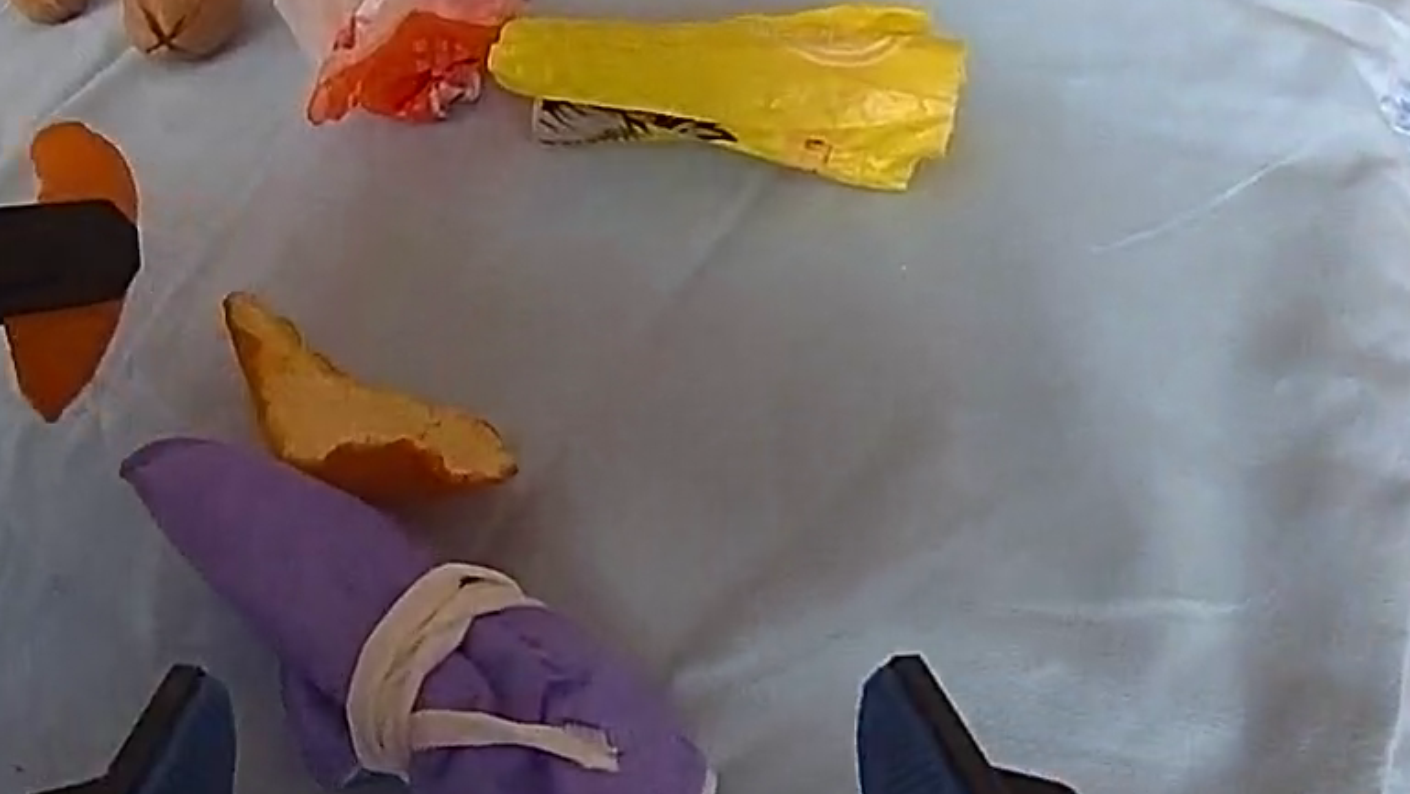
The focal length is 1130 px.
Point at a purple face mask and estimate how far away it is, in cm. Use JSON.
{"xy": [556, 772], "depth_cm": 12.7}
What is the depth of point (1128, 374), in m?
0.179
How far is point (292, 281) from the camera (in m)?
0.232
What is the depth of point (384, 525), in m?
0.158
